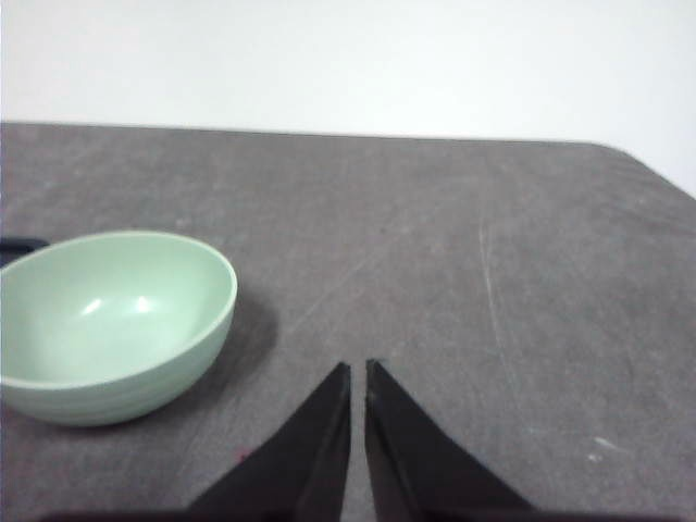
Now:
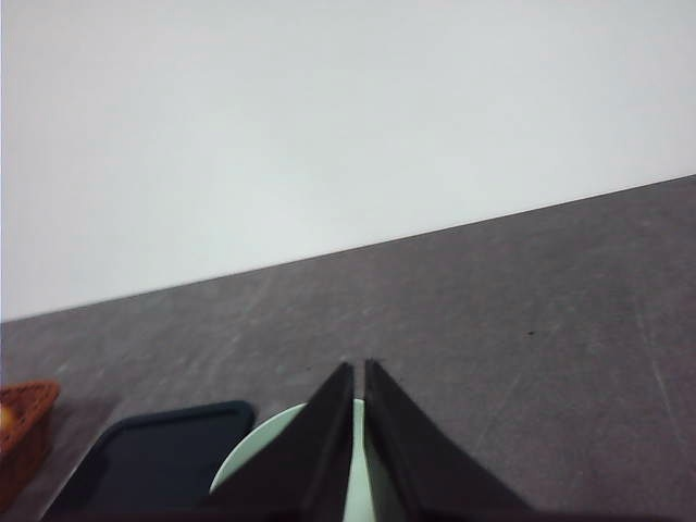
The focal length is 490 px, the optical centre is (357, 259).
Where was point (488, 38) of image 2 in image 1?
out of view
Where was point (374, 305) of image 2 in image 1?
[227, 182]
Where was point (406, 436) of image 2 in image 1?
on the gripper
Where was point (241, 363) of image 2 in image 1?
[50, 208]
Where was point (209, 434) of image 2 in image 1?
out of view
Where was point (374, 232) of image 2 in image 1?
[244, 117]
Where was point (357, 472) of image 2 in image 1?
[169, 322]
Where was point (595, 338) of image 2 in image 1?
[440, 244]
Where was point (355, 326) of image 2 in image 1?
[200, 197]
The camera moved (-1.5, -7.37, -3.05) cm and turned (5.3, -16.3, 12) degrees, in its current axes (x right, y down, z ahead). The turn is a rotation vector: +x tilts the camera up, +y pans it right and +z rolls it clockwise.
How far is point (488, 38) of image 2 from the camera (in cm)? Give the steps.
Same point in image 1: out of view, so can't triangulate
Depth ~ 61.4 cm
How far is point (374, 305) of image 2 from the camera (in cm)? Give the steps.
Same point in image 1: (227, 182)
Lens distortion: small
With the camera's turn undone = (227, 182) rotated by (-5.3, 16.3, -12) degrees = (361, 243)
Parallax in y = 243 - 305 = -62 px
Pixels from centre = 243 - 259 = -16 px
Depth = (focal length * move down - pixels from centre * move ahead) / parallax = (490 * (-7.37) - (-16) * (-3.05)) / (-62) = (-3611.3 - 48.8) / (-62) = -3660.1 / (-62) = 59.0 cm
